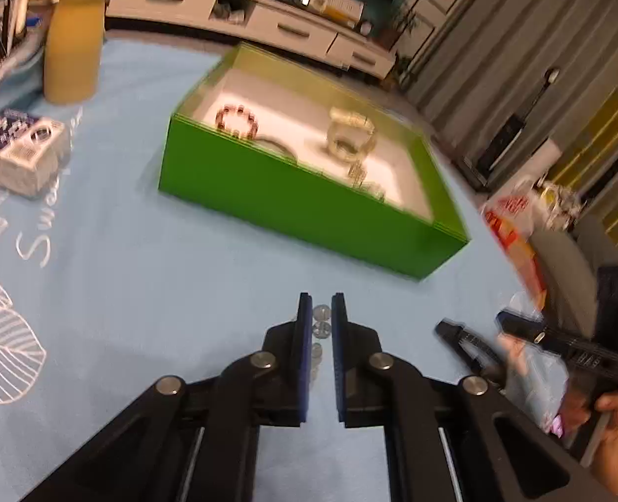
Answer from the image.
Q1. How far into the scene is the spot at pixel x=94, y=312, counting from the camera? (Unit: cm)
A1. approximately 14.8 cm

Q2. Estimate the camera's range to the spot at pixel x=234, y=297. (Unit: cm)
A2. approximately 20.4 cm

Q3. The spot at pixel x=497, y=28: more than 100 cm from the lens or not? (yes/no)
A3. yes

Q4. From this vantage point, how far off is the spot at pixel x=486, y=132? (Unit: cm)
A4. approximately 197.0 cm

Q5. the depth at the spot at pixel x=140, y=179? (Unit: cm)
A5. approximately 21.6 cm

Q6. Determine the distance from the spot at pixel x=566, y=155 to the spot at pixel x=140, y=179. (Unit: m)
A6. approximately 2.385 m

